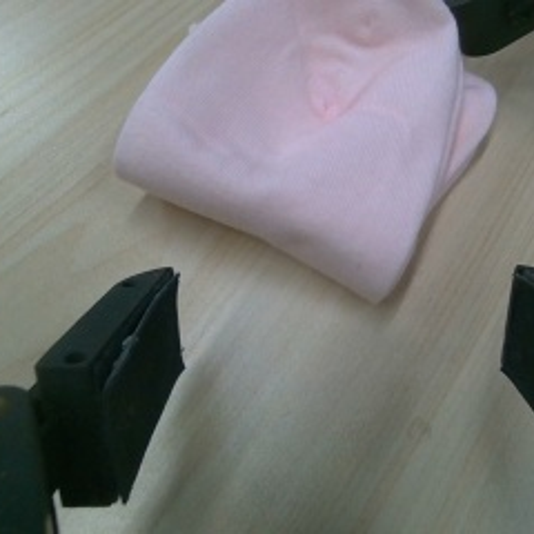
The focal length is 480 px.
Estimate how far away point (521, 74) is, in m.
0.176
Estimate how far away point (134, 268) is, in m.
0.136
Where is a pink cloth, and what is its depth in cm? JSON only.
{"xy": [310, 119], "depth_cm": 14.4}
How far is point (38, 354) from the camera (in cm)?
12.5
